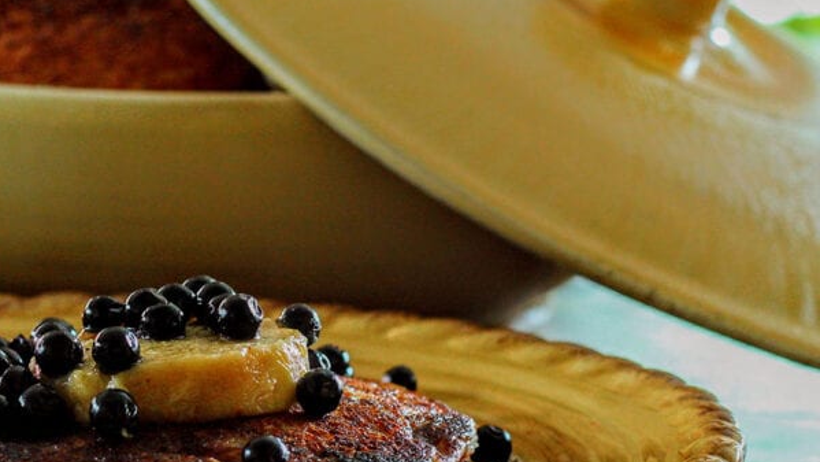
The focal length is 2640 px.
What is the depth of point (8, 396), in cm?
49.2
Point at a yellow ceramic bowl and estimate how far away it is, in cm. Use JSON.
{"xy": [111, 188], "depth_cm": 68.0}
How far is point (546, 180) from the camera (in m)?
0.624
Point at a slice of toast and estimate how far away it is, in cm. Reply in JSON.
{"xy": [62, 30], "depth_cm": 72.6}
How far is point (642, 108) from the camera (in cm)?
64.8
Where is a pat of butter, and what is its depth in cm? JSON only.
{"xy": [196, 377], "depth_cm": 49.3}
